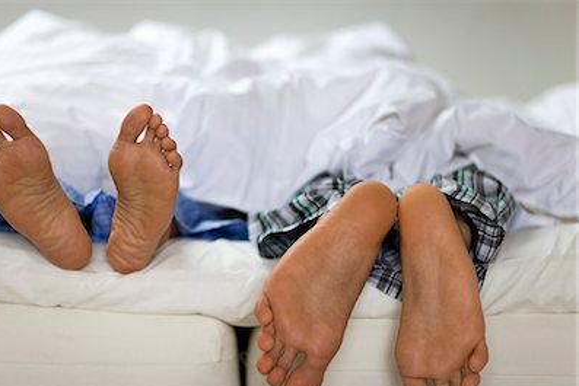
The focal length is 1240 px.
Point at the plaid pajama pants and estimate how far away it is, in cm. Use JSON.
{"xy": [387, 267], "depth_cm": 133.6}
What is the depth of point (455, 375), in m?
1.25
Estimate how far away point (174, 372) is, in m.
1.31
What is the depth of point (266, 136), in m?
1.56
